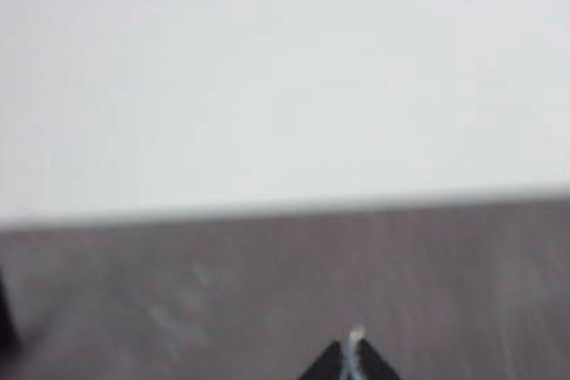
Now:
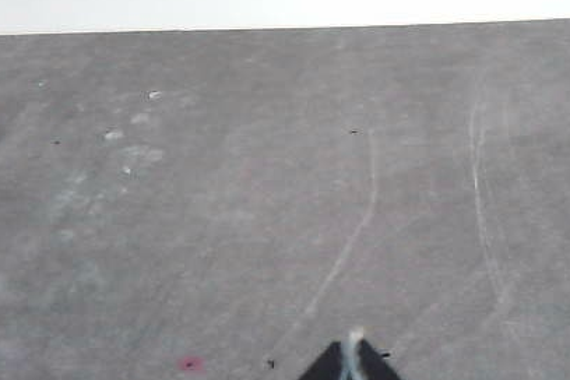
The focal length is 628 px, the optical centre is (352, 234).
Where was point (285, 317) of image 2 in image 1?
out of view
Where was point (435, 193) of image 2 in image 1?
[465, 361]
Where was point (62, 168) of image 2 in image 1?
[112, 348]
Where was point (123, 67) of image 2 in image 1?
[174, 251]
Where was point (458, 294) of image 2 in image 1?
out of view
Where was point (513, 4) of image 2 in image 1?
[532, 178]
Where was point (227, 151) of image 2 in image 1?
[265, 326]
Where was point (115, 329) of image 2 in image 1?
out of view
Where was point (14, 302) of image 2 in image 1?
out of view
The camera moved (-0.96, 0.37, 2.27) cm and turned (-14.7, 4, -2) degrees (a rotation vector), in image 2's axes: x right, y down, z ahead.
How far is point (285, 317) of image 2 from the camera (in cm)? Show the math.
Same point in image 1: out of view, so can't triangulate
Depth by eye ≈ 31.7 cm
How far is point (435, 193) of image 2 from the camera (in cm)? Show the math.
Same point in image 1: (465, 361)
Lens distortion: small
Without the rotation = (465, 361) rotated by (14.7, -4, 2) degrees = (417, 201)
Shift in x = 417 - 435 = -18 px
Pixels from centre = 417 - 352 = 65 px
Depth = (focal length × move right - pixels from centre × move ahead) / shift = (628 × (-0.96) - 65 × 2.27) / (-18) = (-602.88 - 147.55) / (-18) = -750.43 / (-18) = 41.7 cm
